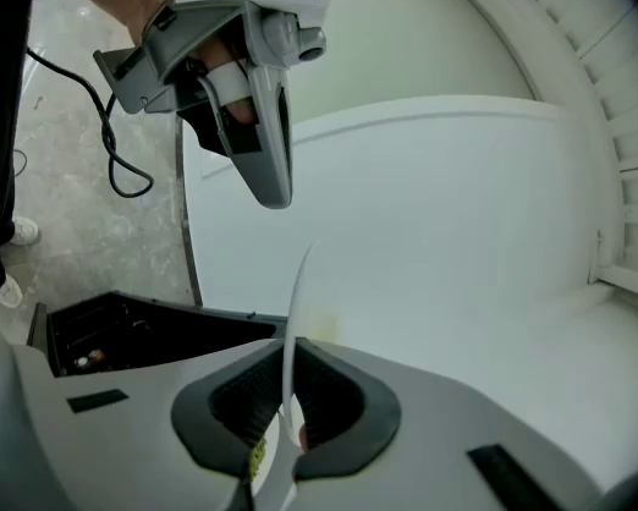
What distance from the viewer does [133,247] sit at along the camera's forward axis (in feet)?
2.400

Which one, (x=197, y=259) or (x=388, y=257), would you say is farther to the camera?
(x=197, y=259)

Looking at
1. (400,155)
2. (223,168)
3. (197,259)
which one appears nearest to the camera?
(400,155)

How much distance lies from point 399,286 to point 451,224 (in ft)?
1.134

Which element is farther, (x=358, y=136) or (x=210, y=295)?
(x=210, y=295)

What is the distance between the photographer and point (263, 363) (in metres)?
0.079

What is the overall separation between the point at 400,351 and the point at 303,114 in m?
1.276

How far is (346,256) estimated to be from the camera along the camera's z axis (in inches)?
32.71

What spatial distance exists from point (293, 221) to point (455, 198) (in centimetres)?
72.4

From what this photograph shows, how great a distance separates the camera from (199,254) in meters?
1.056

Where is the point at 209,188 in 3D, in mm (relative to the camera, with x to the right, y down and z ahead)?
(-655, -407, 957)

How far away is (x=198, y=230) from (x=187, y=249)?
191 millimetres

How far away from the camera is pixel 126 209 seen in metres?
0.683

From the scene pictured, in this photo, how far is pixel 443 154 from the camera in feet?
2.207

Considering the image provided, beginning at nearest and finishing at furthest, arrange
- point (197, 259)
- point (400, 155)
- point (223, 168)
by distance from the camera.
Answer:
point (400, 155)
point (223, 168)
point (197, 259)

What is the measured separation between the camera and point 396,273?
788 millimetres

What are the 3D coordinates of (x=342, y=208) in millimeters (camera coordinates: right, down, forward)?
(108, -207, 807)

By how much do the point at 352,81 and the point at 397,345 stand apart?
133.4 centimetres

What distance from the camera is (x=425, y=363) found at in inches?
30.29

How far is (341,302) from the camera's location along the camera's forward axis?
2.840ft

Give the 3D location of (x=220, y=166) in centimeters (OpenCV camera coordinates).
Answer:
(-56.4, -52.3, 91.6)

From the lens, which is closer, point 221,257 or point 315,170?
point 315,170

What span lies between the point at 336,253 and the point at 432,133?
68.8 centimetres
